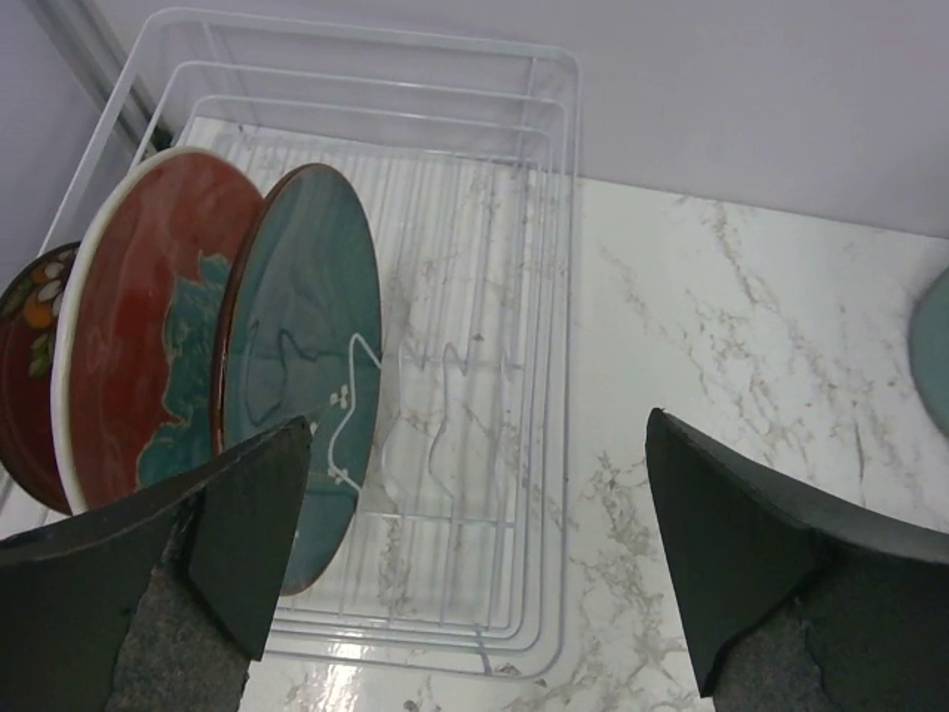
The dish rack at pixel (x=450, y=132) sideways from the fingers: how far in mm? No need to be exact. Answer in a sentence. The sideways correction needed to align the end effector with the dish rack is 26 mm left.
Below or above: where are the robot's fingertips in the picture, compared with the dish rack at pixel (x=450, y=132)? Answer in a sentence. The robot's fingertips appear below the dish rack at pixel (x=450, y=132) in the picture.
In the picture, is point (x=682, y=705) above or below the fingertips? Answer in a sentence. In the picture, point (x=682, y=705) is below the fingertips.
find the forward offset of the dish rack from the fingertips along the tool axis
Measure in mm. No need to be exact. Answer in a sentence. To be level with the dish rack, the gripper must still advance 384 mm.
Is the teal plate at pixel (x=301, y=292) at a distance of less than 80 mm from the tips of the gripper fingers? no
